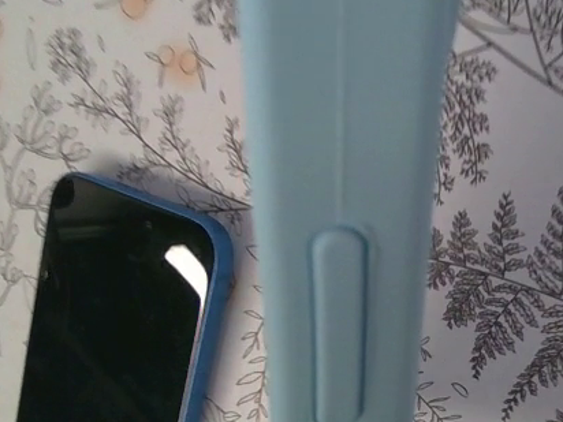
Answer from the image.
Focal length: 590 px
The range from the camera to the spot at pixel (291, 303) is 2 inches.
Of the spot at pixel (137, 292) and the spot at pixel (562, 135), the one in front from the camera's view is the spot at pixel (562, 135).
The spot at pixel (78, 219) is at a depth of 8 inches.
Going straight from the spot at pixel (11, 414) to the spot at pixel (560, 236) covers 8 inches.
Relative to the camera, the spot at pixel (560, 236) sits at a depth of 5 inches.
